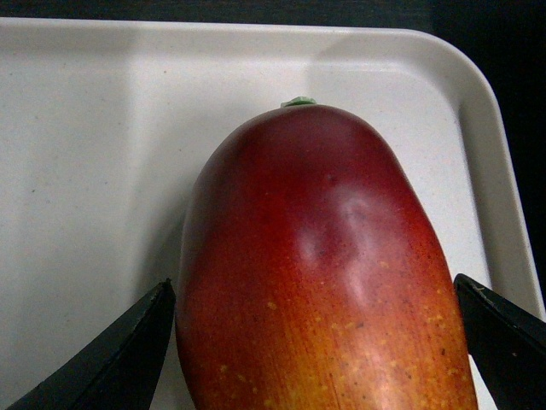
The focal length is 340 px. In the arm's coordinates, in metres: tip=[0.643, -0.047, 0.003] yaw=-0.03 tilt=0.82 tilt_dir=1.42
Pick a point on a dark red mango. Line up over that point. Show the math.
Dark red mango: pixel (324, 273)
Spot straight below the gripper: (312, 290)
Error right in the image ≈ -0.005 m, ignoring height (the point only appears right of the landing spot because of the viewpoint)
Error up in the image ≈ 0.001 m
Image right, in the arm's axes = (cos(yaw), sin(yaw)) = (cos(-0.03), sin(-0.03)) = (1.000, -0.030)
Image up, in the arm's axes = (-sin(yaw), cos(yaw)) = (0.030, 1.000)
Move = error right · image right + error up · image up = -0.005 · (1.000, -0.030) + 0.001 · (0.030, 1.000) = (-0.005, 0.001) m
Target = tip + move = (0.643, -0.047) + (-0.005, 0.001) = (0.638, -0.046) m
Distance to move = √((-0.005)² + 0.001²) = 0.005 m
Lined up before moving (within 0.02 m)? 0.005 < 0.02, so yes
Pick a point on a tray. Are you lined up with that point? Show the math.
Tray: pixel (86, 128)
Spot straight below the gripper: (312, 290)
Error right in the image ≈ -0.076 m
Error up in the image ≈ 0.058 m
Image right, in the arm's axes = (cos(yaw), sin(yaw)) = (cos(-0.03), sin(-0.03)) = (1.000, -0.030)
Image up, in the arm's axes = (-sin(yaw), cos(yaw)) = (0.030, 1.000)
Move = error right · image right + error up · image up = -0.076 · (1.000, -0.030) + 0.058 · (0.030, 1.000) = (-0.074, 0.060) m
Target = tip + move = (0.643, -0.047) + (-0.074, 0.060) = (0.569, 0.013) m
Distance to move = √((-0.074)² + 0.060²) = 0.095 m
Lined up (within 0.02 m)? 0.095 ≥ 0.02, so no
